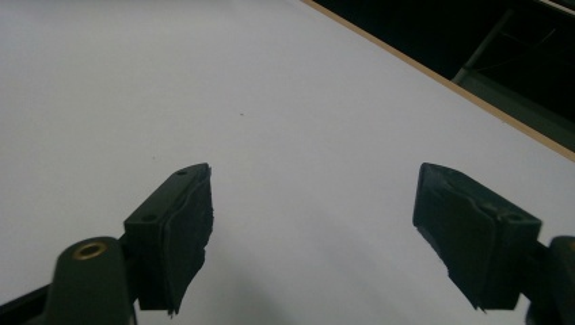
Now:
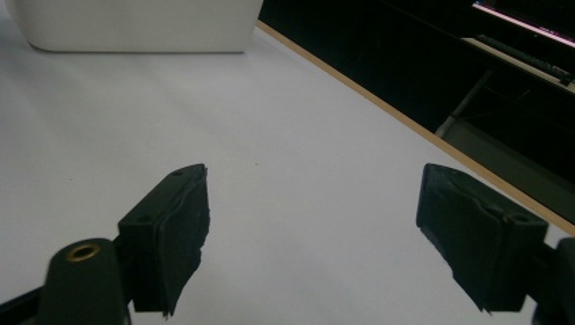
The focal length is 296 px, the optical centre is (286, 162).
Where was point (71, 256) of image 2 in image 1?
on the gripper
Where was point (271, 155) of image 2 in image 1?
[266, 105]
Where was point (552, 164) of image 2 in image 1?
[573, 113]
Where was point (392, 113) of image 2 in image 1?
[404, 59]
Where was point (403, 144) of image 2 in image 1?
[418, 90]
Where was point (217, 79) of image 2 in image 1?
[201, 24]
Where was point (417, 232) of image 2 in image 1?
hidden
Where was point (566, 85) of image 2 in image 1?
out of view
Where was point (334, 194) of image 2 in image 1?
[342, 146]
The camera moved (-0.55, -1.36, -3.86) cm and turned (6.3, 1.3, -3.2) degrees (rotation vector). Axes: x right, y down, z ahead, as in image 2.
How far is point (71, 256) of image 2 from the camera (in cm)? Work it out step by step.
Same point in image 1: it moves with the camera, so can't triangulate
Depth ~ 5.7 cm
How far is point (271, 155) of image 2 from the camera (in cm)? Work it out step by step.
Same point in image 1: (266, 105)
Lens distortion: small
Corrected for the turn = (266, 105) rotated by (-6.3, -1.3, 3.2) degrees = (262, 137)
Disparity in y = 137 - 155 = -18 px
Pixels from centre = 137 - 162 = -25 px
Depth = (focal length * move down - pixels from centre * move ahead) / disparity = (296 * (-1.36) - (-25) * (-3.86)) / (-18) = (-402.56 - 96.5) / (-18) = -499.06 / (-18) = 27.7 cm
